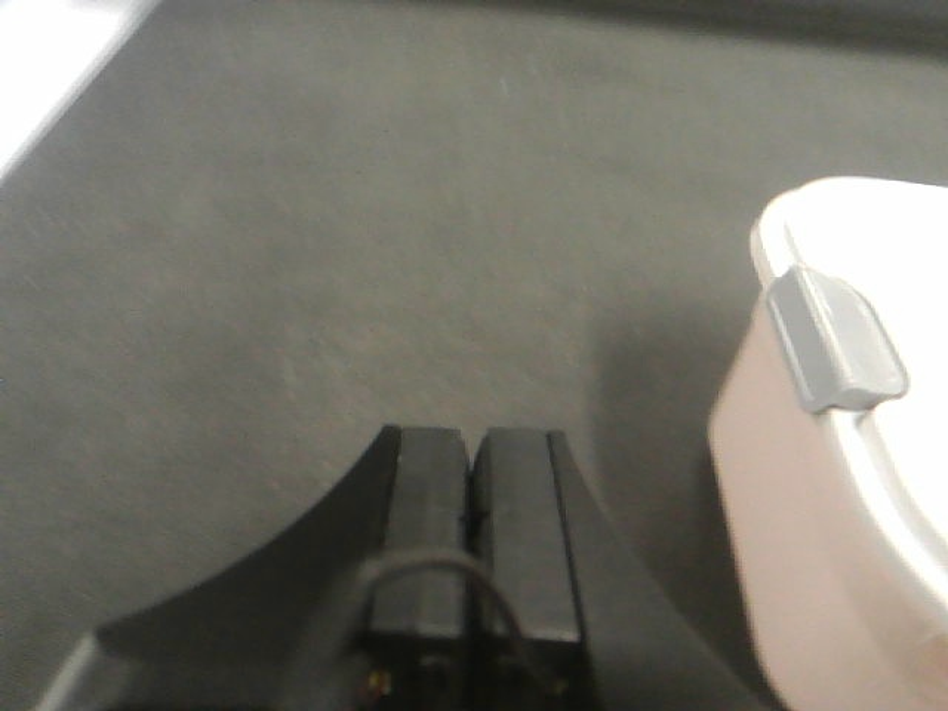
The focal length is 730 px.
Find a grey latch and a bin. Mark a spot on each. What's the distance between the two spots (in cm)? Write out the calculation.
Grey latch: pixel (833, 342), depth ≈ 25.9 cm
Bin: pixel (830, 563), depth ≈ 26.6 cm
Gap across the image ≈ 8.0 cm
Depth gap = 26.6 − 25.9 = 0.7 cm
Distance = √(gap across the image² + depth gap²) = √(8.0² + 0.7²) = 8.0 cm
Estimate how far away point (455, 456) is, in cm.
10.5
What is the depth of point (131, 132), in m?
0.590
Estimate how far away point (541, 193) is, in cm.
60.0
